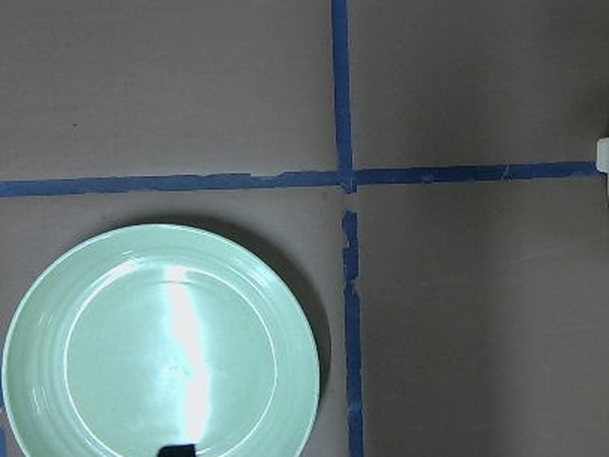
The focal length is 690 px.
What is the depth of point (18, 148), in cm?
45.3
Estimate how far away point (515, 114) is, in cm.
45.8
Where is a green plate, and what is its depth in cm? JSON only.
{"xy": [161, 372], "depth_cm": 46.7}
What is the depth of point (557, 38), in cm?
45.3
